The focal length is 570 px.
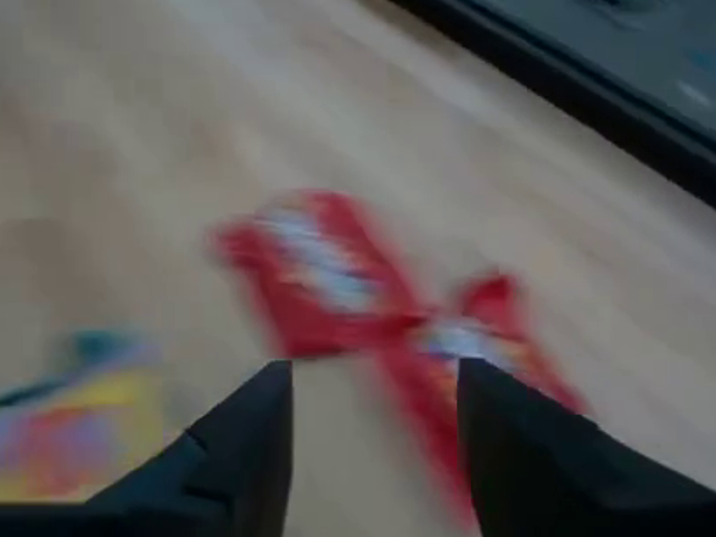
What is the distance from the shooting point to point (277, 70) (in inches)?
13.28

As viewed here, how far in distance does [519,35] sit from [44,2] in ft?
1.037

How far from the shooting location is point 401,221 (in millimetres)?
274

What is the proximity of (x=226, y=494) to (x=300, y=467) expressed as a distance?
0.157 m

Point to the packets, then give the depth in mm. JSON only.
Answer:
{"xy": [312, 282], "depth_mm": 240}

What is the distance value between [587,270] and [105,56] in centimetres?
30.3

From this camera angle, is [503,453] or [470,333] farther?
[470,333]

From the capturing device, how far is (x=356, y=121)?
12.33 inches

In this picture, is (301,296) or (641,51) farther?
(641,51)

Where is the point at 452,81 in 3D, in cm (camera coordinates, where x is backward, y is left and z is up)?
(-33.3, -5.3, 10.6)

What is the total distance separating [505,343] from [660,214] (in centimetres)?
12.1

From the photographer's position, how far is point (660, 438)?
218 mm

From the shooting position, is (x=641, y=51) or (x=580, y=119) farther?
(x=641, y=51)

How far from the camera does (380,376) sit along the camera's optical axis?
227 mm

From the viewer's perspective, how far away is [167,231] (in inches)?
10.54

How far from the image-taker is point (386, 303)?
241mm

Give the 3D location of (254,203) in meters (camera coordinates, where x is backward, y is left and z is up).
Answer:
(-0.279, 0.051, 0.032)

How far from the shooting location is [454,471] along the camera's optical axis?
0.203 m
